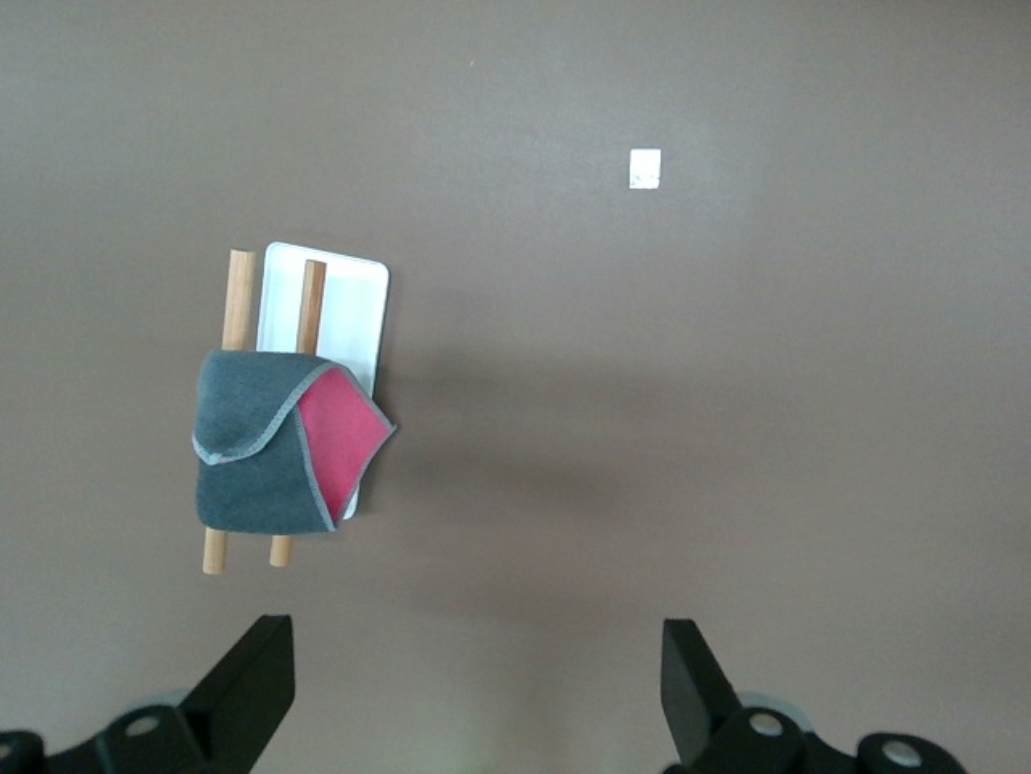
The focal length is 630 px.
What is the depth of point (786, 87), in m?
0.492
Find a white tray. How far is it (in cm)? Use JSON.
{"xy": [356, 281], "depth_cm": 53.5}
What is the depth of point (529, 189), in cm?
51.7
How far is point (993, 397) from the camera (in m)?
0.542
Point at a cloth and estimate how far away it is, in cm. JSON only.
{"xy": [287, 428], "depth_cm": 44.0}
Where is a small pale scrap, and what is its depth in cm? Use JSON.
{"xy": [646, 160], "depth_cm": 50.9}
